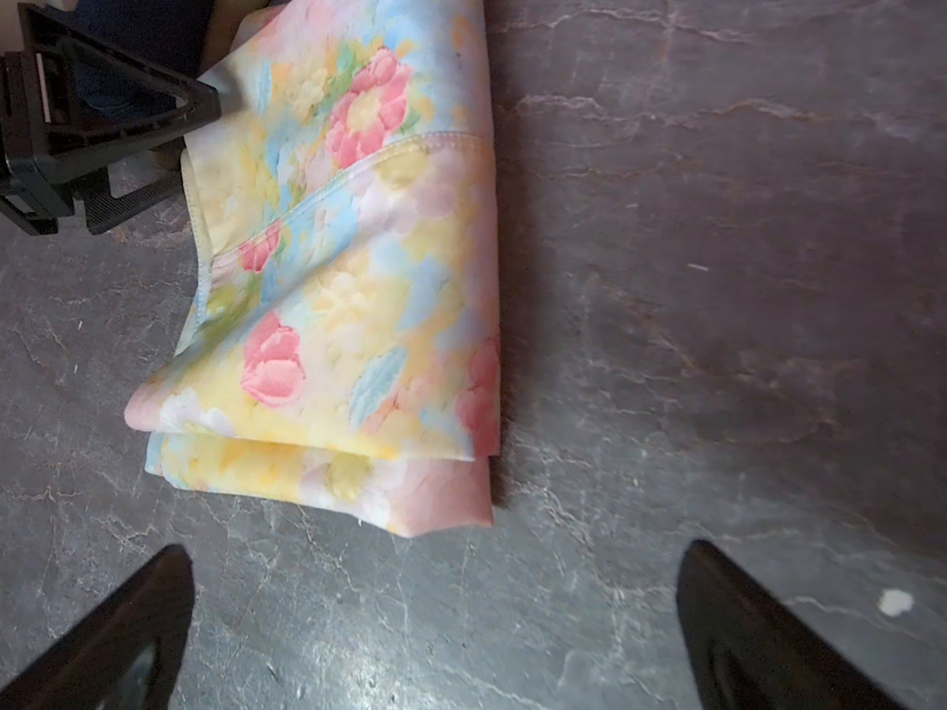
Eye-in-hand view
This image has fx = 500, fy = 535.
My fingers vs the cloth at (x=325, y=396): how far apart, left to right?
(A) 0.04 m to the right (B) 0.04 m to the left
B
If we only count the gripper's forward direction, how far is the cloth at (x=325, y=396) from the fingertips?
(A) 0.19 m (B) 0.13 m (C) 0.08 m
C
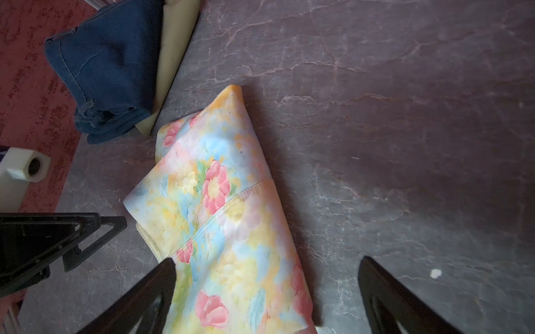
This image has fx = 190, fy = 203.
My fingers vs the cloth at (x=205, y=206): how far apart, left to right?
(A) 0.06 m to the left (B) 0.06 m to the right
A
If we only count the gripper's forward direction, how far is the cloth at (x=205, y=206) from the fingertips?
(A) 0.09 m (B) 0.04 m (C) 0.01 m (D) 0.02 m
A
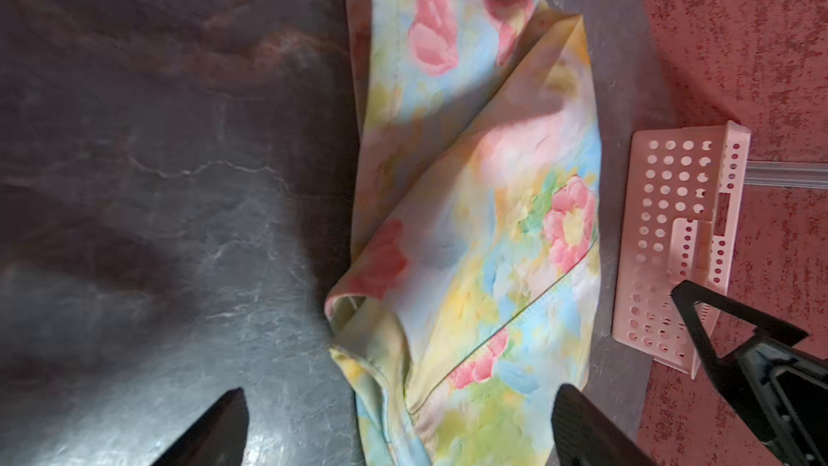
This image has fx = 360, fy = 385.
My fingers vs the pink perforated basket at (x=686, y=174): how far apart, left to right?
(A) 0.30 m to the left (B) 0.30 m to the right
B
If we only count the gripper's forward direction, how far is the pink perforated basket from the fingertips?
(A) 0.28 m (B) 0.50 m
A
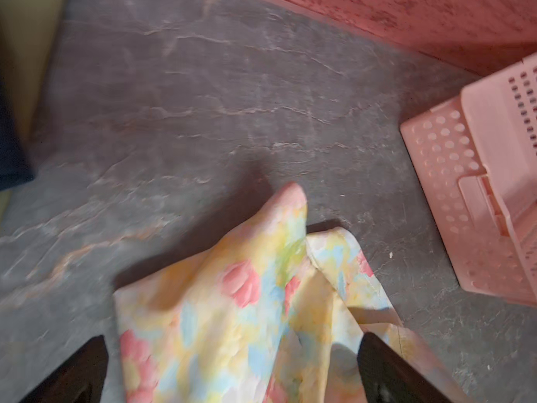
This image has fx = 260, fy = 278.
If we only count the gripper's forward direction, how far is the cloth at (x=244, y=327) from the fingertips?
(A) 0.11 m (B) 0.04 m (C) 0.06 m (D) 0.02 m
C
